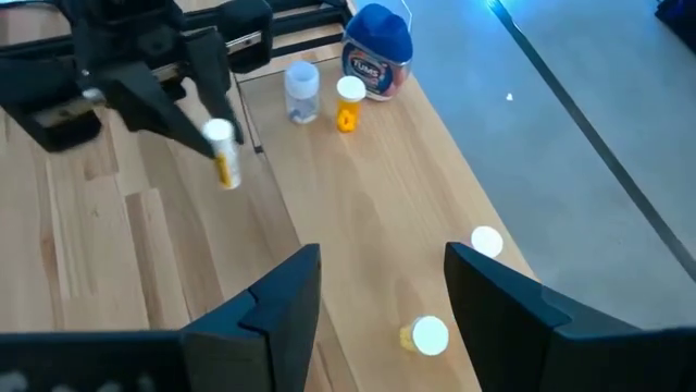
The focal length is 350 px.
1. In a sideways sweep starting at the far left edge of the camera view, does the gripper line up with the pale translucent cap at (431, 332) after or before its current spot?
After
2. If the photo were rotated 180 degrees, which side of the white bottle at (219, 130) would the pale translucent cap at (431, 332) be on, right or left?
Left
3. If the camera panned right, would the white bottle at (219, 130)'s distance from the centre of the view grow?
Yes
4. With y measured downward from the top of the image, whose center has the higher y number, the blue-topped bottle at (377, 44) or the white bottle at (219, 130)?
The white bottle
